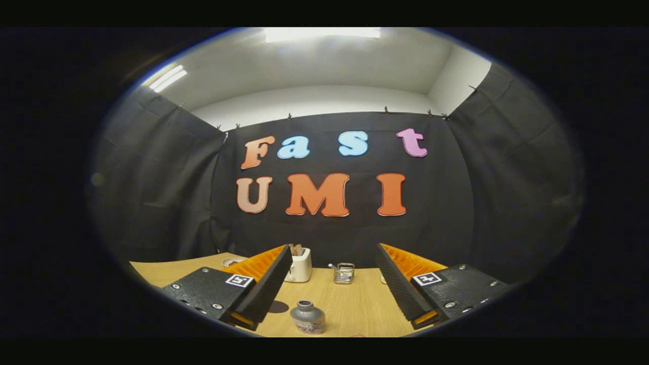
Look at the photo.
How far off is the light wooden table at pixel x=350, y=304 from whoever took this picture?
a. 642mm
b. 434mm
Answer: b. 434mm
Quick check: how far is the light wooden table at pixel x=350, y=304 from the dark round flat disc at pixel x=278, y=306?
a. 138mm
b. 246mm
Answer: b. 246mm
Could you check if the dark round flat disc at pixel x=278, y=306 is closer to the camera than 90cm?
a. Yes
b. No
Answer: a. Yes
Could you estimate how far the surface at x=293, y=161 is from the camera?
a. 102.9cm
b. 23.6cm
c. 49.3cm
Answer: a. 102.9cm
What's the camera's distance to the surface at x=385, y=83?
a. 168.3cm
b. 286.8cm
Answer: a. 168.3cm
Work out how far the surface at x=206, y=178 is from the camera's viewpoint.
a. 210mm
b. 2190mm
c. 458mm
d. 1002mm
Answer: d. 1002mm
